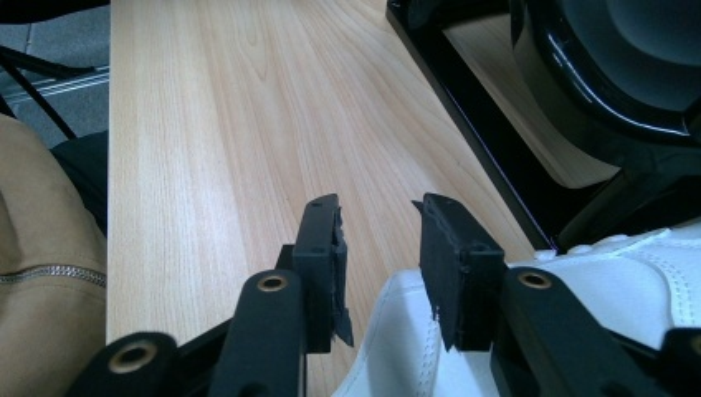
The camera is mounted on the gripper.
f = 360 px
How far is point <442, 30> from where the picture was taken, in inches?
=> Roughly 12.4 in
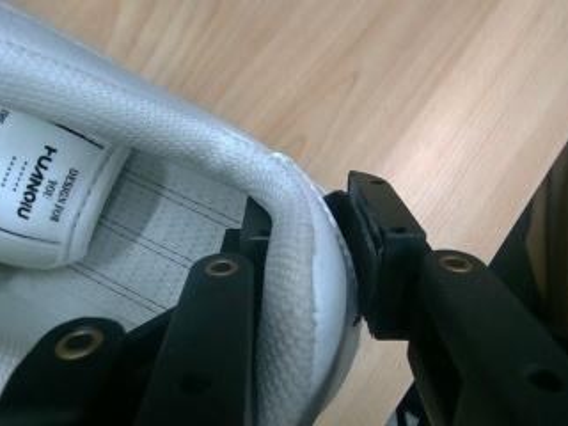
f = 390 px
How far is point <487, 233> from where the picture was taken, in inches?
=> Roughly 8.5 in
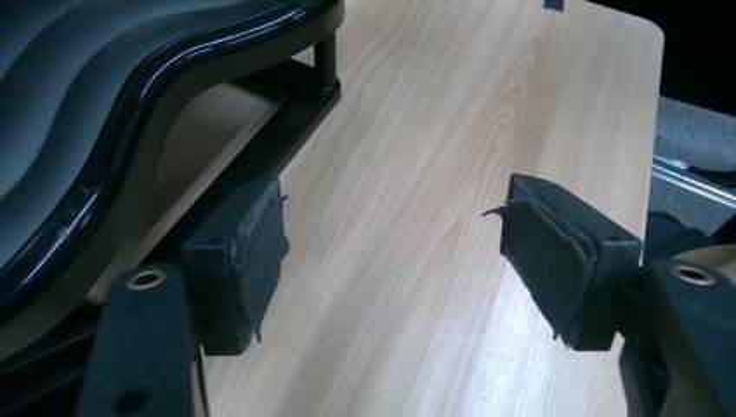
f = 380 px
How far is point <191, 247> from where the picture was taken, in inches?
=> Roughly 2.8 in
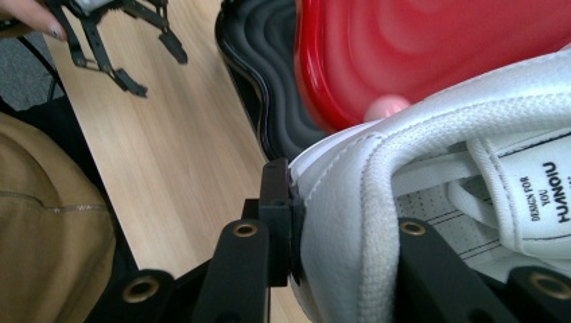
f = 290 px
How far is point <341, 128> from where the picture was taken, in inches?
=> Roughly 7.7 in
